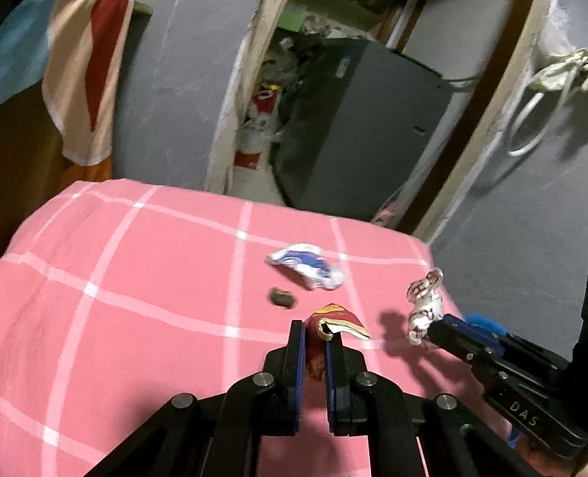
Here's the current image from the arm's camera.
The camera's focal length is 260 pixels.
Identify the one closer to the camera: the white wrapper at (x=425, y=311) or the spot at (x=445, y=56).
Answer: the white wrapper at (x=425, y=311)
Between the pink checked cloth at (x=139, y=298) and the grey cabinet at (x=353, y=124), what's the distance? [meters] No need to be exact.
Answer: 0.95 meters
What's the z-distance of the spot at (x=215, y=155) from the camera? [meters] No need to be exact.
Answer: 0.55 meters
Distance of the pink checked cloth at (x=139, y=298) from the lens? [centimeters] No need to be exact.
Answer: 15 centimeters
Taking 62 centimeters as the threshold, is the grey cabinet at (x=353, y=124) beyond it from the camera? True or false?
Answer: true
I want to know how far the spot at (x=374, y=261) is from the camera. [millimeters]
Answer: 278 millimeters
